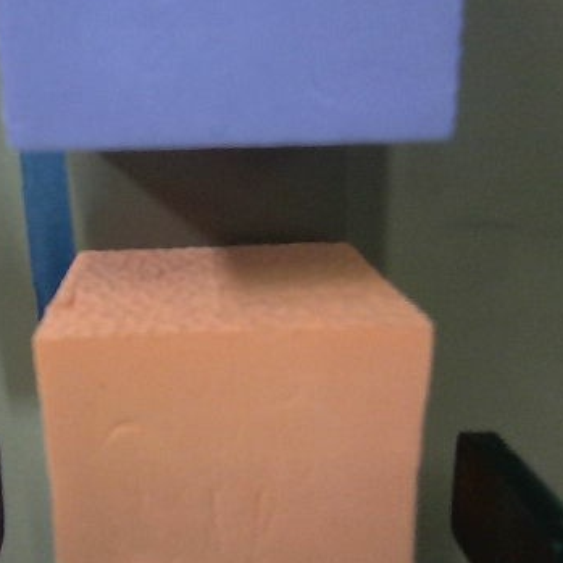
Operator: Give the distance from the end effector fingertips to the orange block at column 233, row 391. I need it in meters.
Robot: Something like 0.05 m.
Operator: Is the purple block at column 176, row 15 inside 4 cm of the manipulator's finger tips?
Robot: nope
